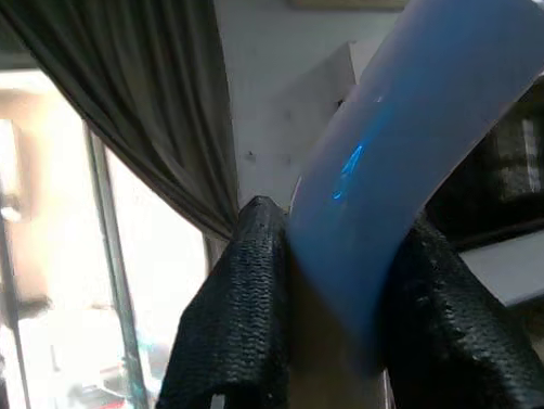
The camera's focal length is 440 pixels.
Taking depth into account, the spot at (326, 369) and the spot at (312, 361) are 0.3 cm apart.
Between the spot at (337, 220) and the spot at (410, 103), the distance is 2.2 cm.
The spot at (410, 103) appears at a camera distance of 6.6 cm.
The range from the camera to the spot at (326, 369) is 7.9 cm.
